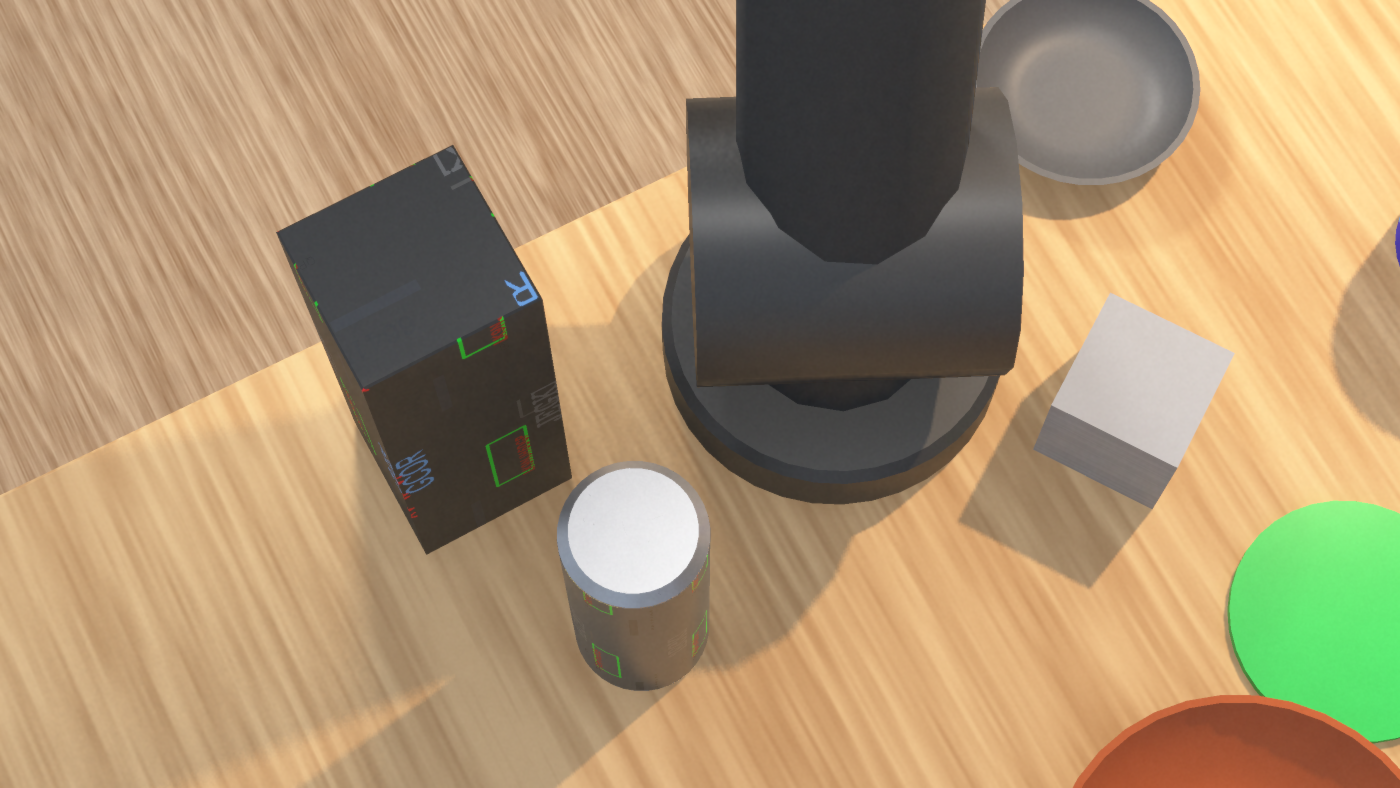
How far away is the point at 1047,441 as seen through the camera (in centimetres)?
94.7

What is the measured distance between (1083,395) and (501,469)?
0.226 meters

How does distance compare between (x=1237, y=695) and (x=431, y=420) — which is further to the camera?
(x=1237, y=695)

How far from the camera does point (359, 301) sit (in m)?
0.777

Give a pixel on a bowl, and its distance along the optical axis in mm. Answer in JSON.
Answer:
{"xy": [1091, 85], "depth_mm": 1015}

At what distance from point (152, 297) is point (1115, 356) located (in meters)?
0.986

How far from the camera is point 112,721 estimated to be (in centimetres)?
92.4

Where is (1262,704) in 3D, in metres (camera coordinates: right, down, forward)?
(0.213, 0.118, 0.895)

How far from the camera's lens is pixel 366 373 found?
30.26 inches

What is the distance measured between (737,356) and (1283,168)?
297mm

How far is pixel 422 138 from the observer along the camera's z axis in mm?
1772

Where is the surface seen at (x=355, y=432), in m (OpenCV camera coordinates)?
(-0.141, 0.016, 0.965)

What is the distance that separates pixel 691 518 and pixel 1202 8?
0.377 m

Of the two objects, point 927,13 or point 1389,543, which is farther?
point 1389,543

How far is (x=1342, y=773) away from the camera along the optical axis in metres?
0.899

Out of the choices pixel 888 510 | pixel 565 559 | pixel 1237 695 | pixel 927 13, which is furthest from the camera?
pixel 888 510

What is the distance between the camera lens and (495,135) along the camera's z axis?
5.815 ft

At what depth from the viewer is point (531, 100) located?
178.2 cm

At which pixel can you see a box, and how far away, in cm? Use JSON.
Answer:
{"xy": [435, 345], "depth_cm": 77.2}
